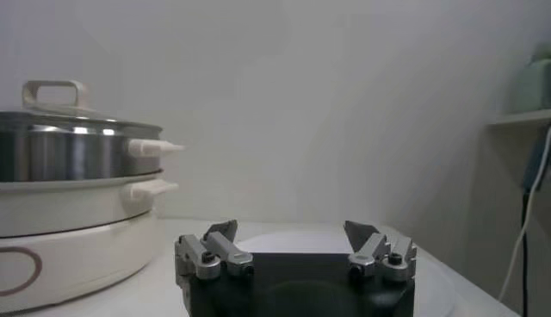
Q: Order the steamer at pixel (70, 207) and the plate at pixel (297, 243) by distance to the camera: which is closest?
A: The steamer
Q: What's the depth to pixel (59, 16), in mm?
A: 712 mm
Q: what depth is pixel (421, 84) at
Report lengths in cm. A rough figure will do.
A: 73 cm
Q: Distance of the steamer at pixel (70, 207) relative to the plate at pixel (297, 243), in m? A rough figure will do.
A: 0.36 m
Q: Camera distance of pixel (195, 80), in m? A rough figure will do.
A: 0.73 m
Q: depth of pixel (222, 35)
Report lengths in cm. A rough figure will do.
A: 72 cm
